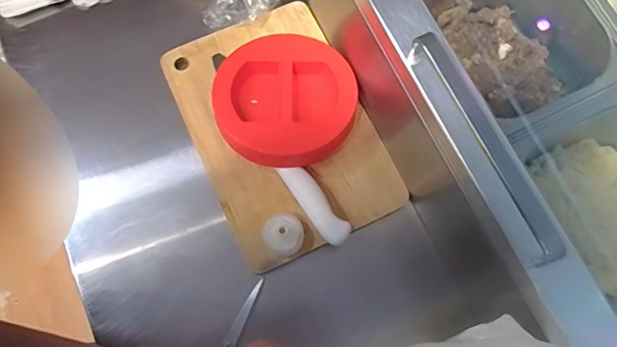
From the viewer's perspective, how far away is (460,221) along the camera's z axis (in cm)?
89.0

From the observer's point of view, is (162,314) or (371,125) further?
(371,125)

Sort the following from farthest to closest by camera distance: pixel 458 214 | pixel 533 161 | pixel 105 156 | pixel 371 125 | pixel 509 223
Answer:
pixel 458 214 → pixel 105 156 → pixel 371 125 → pixel 533 161 → pixel 509 223

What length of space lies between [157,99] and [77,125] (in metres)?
0.11

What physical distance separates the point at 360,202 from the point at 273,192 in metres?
0.10

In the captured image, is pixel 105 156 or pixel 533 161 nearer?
pixel 533 161

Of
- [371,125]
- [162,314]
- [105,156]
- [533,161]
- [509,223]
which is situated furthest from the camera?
[105,156]

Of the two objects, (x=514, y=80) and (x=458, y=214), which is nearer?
(x=514, y=80)

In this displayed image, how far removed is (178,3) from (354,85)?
26.5 cm

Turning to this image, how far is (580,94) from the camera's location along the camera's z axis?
0.41 m

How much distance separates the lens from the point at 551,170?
0.44 m

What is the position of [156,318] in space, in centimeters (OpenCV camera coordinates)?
(-16.4, 15.6, 50.9)

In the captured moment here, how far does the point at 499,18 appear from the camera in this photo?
1.668 feet

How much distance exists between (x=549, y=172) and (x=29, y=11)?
638 millimetres

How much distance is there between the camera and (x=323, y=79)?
0.55 m

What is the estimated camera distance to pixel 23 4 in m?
0.60

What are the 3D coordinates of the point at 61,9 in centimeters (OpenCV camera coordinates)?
(-31.9, -21.3, 61.2)

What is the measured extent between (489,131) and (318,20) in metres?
0.31

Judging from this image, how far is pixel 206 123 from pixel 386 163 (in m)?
0.22

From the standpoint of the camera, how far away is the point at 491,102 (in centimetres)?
46.0

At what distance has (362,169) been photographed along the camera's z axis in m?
0.55

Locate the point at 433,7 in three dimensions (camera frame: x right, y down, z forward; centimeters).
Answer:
(12.8, -17.0, 48.4)

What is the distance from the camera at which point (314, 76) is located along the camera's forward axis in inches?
21.74
